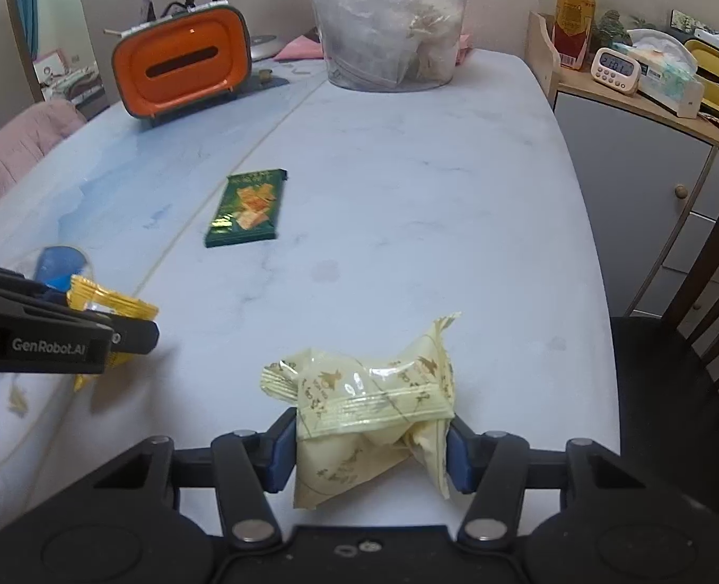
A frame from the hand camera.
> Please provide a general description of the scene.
A gripper holds a crinkled, cream-coloured packet above a pale, marbled table, while another gripper at the left holds a yellow packet. A green packet lies on the table, with an orange slotted object and a translucent container farther back. A cabinet with various items on top stands to the right.
> Which is further off, the surface at (610, 43) or the surface at (538, 302)?
the surface at (610, 43)
> If you measured from the camera, would the pale cream snack packet at pixel (374, 403) or the surface at (612, 352) be closer?
The pale cream snack packet at pixel (374, 403) is in front.
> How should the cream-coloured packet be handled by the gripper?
It should be held with gentle, even pressure so that the wrapper does not tear and the contents are not crushed.
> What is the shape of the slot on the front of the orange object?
The slot is a long, narrow shape with rounded ends.
> Camera-to-surface at (50, 399) range? (in centimeters)
The depth is 19.0 cm.
> Compute the depth of the cabinet at pixel (645, 139) in camera coordinates. (in centimeters)
Looks like 44.7 cm.
